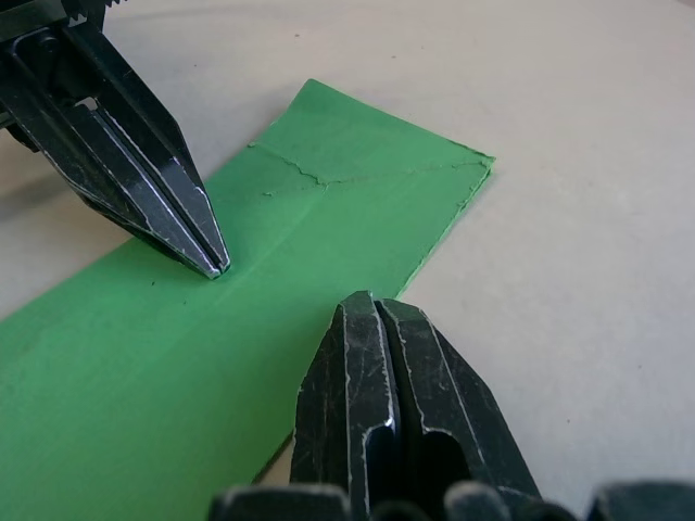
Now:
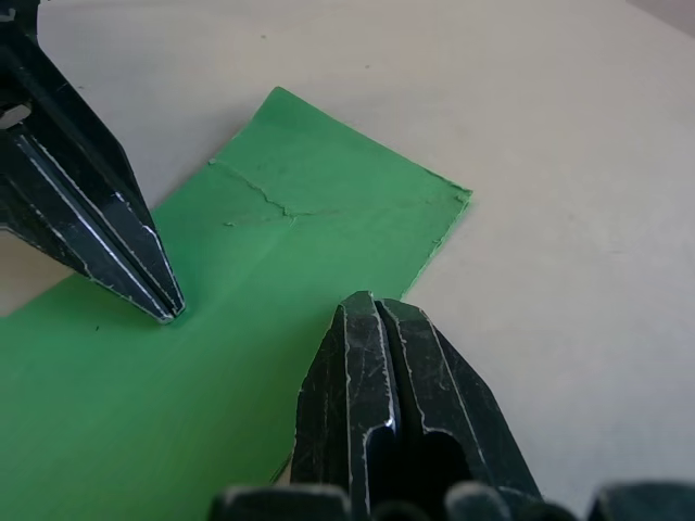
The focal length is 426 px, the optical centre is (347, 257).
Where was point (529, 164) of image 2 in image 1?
[545, 134]
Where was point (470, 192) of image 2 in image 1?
[494, 158]
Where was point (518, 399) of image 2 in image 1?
[539, 329]
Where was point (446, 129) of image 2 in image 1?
[467, 108]
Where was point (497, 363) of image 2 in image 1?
[519, 299]
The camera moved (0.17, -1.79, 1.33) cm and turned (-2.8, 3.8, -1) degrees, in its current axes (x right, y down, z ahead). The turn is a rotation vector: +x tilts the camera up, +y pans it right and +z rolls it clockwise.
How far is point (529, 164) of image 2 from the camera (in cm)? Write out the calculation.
In image 1: (545, 134)
Lens distortion: small
With the camera's turn undone = (545, 134) rotated by (2.8, -3.8, 1) degrees = (517, 118)
Shift in y = 118 - 164 = -46 px
Pixels from centre = 118 - 257 = -139 px
Depth = (focal length * move down - pixels from centre * move ahead) / shift = (426 * (-1.79) - (-139) * 1.33) / (-46) = (-762.54 - (-184.87)) / (-46) = -577.67 / (-46) = 12.6 cm
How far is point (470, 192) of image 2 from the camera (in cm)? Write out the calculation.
In image 1: (494, 158)
Lens distortion: small
With the camera's turn undone = (494, 158) rotated by (2.8, -3.8, 1) degrees = (466, 140)
Shift in y = 140 - 192 = -52 px
Pixels from centre = 140 - 257 = -117 px
Depth = (focal length * move down - pixels from centre * move ahead) / shift = (426 * (-1.79) - (-117) * 1.33) / (-52) = (-762.54 - (-155.61)) / (-52) = -606.93 / (-52) = 11.7 cm
